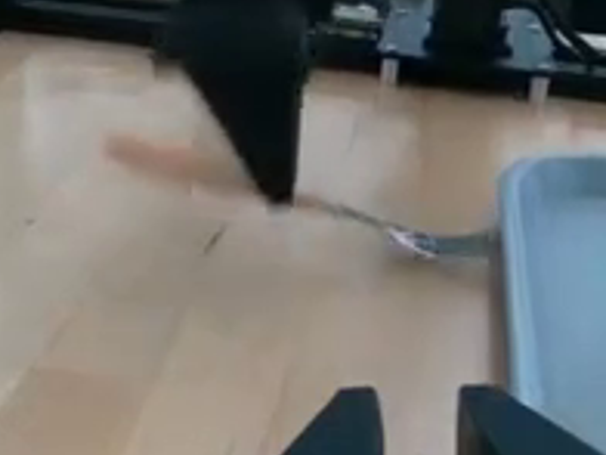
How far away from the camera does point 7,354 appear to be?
37.2 centimetres

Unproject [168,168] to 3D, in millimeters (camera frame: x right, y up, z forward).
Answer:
(-71, 31, 541)

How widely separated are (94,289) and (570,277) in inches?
8.57

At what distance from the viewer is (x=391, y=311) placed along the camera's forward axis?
425mm

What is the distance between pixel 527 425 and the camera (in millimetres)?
94

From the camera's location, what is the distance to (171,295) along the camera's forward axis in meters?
0.423

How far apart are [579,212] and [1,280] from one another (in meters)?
0.299

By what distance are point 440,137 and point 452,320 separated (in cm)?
22.4

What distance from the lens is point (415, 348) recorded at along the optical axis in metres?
0.400

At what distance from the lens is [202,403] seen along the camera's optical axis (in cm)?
35.3

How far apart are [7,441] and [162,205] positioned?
19.3 centimetres

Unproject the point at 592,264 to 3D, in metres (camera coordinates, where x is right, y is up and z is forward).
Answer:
(0.140, -0.018, 0.480)

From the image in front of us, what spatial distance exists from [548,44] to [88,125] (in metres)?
0.371

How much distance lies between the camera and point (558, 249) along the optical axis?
0.496 m

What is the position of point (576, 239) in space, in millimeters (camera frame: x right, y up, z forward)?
(139, -6, 505)

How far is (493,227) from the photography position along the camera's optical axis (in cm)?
50.8

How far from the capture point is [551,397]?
1.225ft
